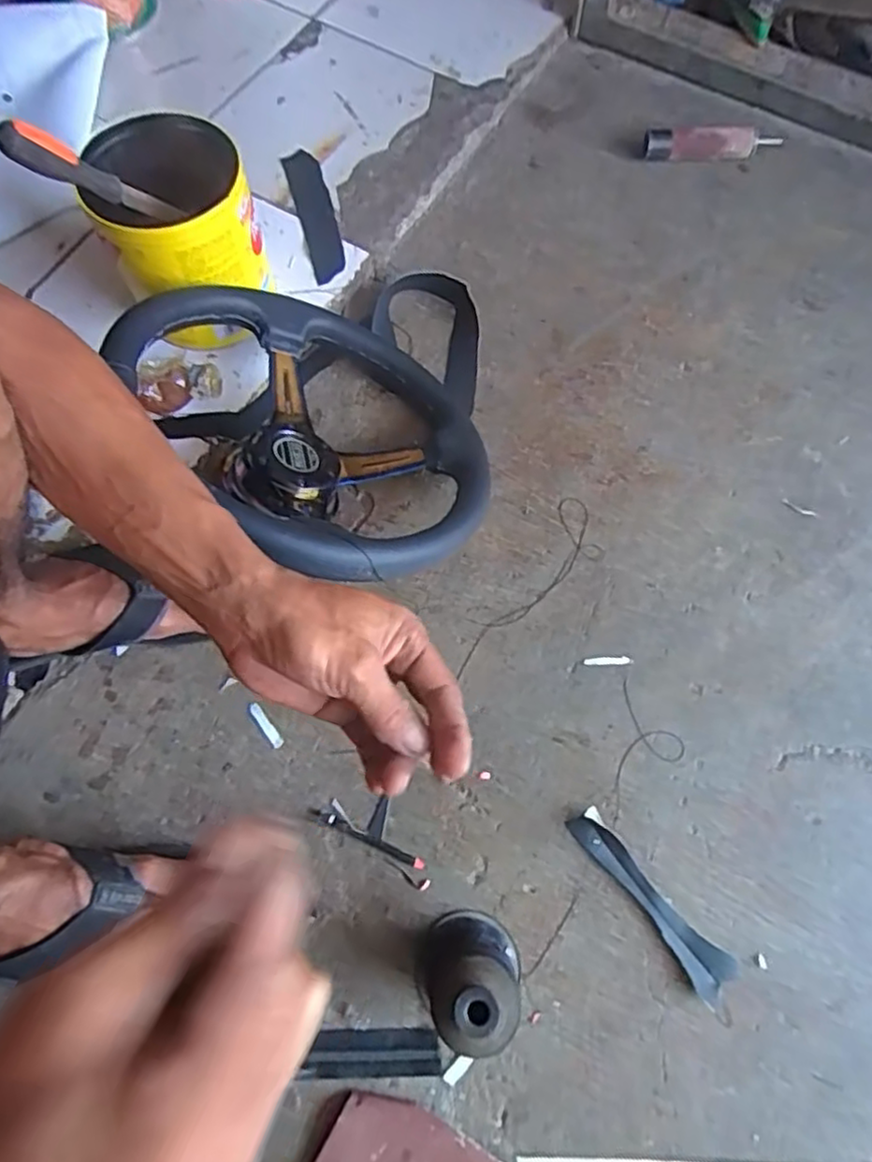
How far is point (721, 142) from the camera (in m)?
0.820
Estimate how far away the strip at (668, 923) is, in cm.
54.9
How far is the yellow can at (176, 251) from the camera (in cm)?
68.2
